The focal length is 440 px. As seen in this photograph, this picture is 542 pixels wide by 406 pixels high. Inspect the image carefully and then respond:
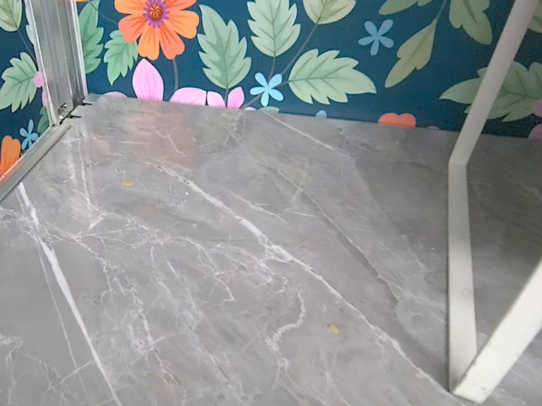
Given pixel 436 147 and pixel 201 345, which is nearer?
pixel 201 345

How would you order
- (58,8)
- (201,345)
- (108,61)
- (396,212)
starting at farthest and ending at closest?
(108,61) → (58,8) → (396,212) → (201,345)

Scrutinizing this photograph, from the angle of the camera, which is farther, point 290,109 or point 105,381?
point 290,109

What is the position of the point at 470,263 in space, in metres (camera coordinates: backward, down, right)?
(-0.300, 0.035, 0.111)

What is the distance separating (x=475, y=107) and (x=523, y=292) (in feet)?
0.680

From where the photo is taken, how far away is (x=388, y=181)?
366 mm

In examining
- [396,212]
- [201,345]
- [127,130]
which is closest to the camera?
[201,345]

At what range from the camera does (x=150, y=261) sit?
0.878 feet

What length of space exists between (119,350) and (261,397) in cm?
7.4

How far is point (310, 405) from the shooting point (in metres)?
0.212

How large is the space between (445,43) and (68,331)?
0.385 meters

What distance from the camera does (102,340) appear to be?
0.714ft

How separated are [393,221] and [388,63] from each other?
0.179 m

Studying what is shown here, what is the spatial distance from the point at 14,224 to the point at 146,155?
0.123m

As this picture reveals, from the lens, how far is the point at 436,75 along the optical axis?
0.453m

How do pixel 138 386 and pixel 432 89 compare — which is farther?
pixel 432 89

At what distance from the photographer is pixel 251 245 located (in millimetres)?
291

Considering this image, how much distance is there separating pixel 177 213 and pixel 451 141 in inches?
9.67

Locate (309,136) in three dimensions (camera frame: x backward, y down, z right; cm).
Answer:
(-41.0, -5.3, 2.7)

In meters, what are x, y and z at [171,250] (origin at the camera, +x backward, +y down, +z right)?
(-0.279, 0.029, -0.066)

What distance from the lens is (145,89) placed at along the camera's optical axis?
0.480 m

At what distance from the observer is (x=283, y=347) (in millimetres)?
233

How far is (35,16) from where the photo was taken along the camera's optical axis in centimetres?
41.8
